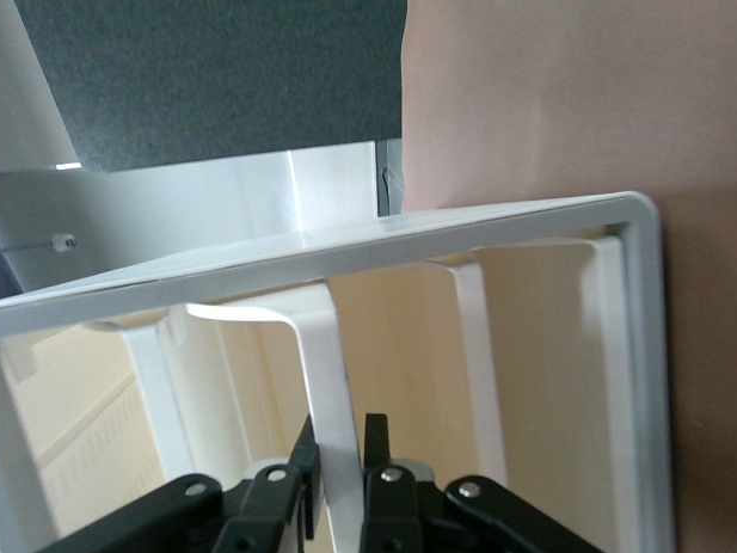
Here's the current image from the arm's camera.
In terms of distance to the camera, between the thin white rib near x=330, y=362 and pixel x=565, y=35 the larger belongs to pixel x=565, y=35.
The distance between the lens and pixel x=476, y=103 is 38.5 centimeters.
The actual distance between the thin white rib near x=330, y=362 and pixel x=565, y=35 is close to 23.1 centimeters.
The range from the camera to pixel x=653, y=364 is 21.1 centimeters.
Of pixel x=231, y=444 and pixel x=450, y=238, the one nearer the lens is pixel x=450, y=238.
Between pixel x=653, y=364 and pixel x=625, y=318, the distance is 2.6 centimeters.
The depth of pixel x=207, y=461 is 20.0 centimeters.
